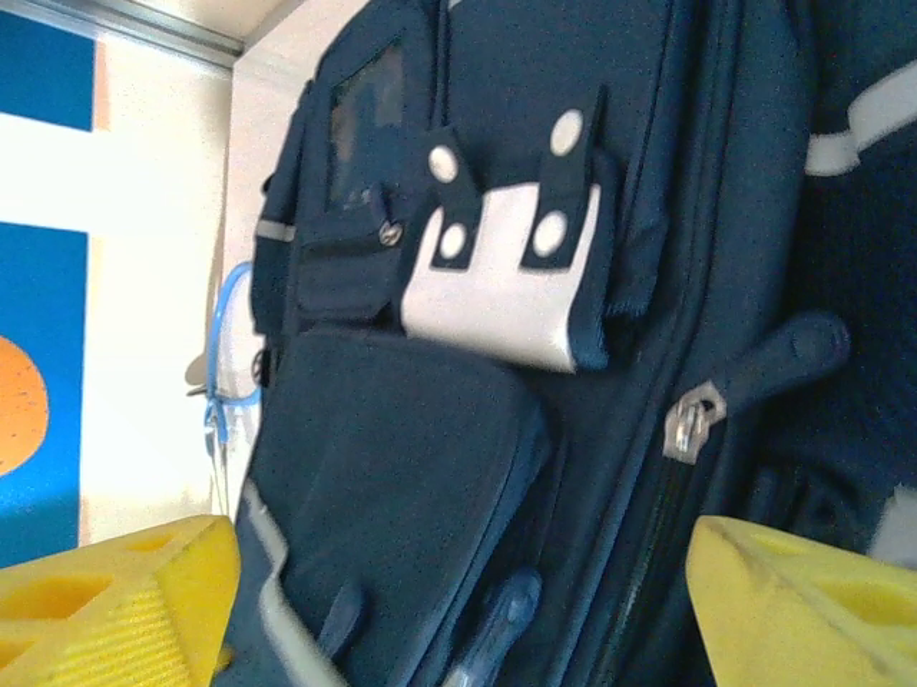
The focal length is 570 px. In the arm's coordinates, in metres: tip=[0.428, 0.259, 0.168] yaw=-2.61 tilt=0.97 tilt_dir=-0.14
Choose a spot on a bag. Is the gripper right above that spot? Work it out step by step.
Bag: pixel (530, 213)
Going straight down, the gripper lands at: (655, 496)
Error right in the picture ≈ -0.041 m
Error up in the picture ≈ 0.079 m
Picture right, in the arm's axes = (cos(yaw), sin(yaw)) = (cos(-2.61), sin(-2.61)) = (-0.862, -0.507)
Picture up, in the arm's axes = (-sin(yaw), cos(yaw)) = (0.507, -0.862)
Move = error right * picture right + error up * picture up = -0.041 * (-0.862, -0.507) + 0.079 * (0.507, -0.862) = (0.075, -0.047) m
New position = tip + move = (0.428, 0.259) + (0.075, -0.047) = (0.503, 0.212) m
Length of the move = sqrt(0.075^2 + (-0.047)^2) = 0.089 m
Lined up (within 0.02 m)? 0.089 >= 0.02, so no
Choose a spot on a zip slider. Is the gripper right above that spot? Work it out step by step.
Zip slider: pixel (810, 347)
Going straight down, the gripper lands at: (655, 496)
Error right in the picture ≈ 0.033 m
Error up in the picture ≈ 0.035 m
Picture right, in the arm's axes = (cos(yaw), sin(yaw)) = (cos(-2.61), sin(-2.61)) = (-0.862, -0.507)
Picture up, in the arm's axes = (-sin(yaw), cos(yaw)) = (0.507, -0.862)
Move = error right * picture right + error up * picture up = 0.033 * (-0.862, -0.507) + 0.035 * (0.507, -0.862) = (-0.011, -0.047) m
New position = tip + move = (0.428, 0.259) + (-0.011, -0.047) = (0.417, 0.212) m
Length of the move = sqrt((-0.011)^2 + (-0.047)^2) = 0.048 m
Lined up (within 0.02 m)? 0.048 >= 0.02, so no
